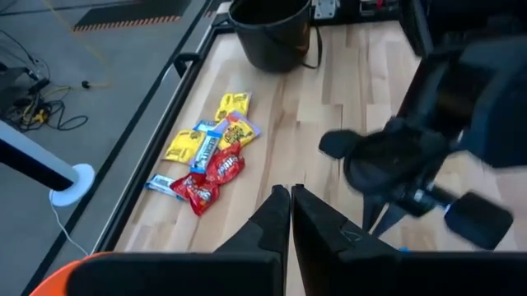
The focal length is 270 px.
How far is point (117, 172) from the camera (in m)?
1.69
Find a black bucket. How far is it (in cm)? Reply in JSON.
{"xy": [269, 52], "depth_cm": 55.0}
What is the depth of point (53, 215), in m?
1.59
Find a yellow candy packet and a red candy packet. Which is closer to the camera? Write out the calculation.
Yellow candy packet: pixel (185, 144), depth ≈ 53.7 cm
Red candy packet: pixel (226, 167), depth ≈ 47.9 cm
Depths: 47.9 < 53.7
Answer: red candy packet
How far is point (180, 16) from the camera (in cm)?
270.3
